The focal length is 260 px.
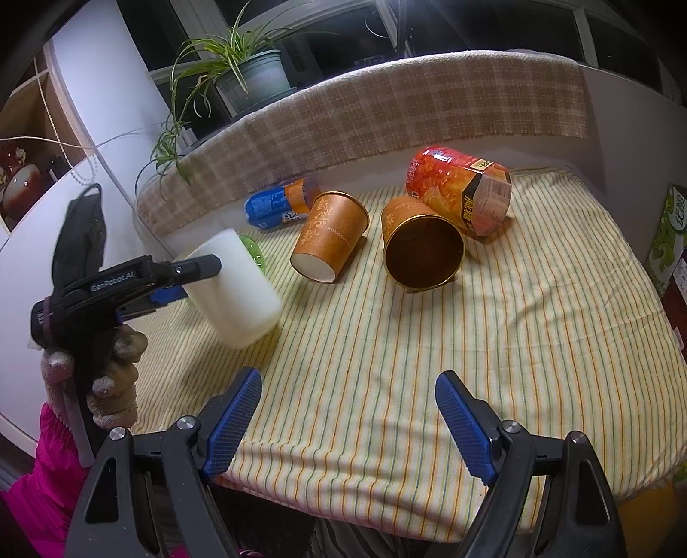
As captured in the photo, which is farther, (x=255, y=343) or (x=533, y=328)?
(x=255, y=343)

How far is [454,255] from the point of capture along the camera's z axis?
213mm

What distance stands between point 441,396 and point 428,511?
85 mm

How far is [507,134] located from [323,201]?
0.904ft

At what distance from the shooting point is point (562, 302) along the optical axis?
155 mm

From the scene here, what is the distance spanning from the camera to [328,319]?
23.9cm

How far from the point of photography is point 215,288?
0.173m

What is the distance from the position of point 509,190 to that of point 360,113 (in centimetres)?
21.3

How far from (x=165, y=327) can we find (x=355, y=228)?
32.1 cm

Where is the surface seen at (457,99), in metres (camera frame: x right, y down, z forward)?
(0.144, -0.252, 0.245)

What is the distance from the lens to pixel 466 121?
0.266 metres

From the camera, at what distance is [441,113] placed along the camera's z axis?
0.267 meters

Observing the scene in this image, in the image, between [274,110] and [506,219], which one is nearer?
[506,219]

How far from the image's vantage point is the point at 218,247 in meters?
0.170

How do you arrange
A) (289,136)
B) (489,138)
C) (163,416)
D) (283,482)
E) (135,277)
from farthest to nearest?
(289,136), (489,138), (163,416), (283,482), (135,277)

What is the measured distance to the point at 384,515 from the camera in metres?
0.119

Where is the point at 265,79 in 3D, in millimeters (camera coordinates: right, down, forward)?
(-145, -401, 349)
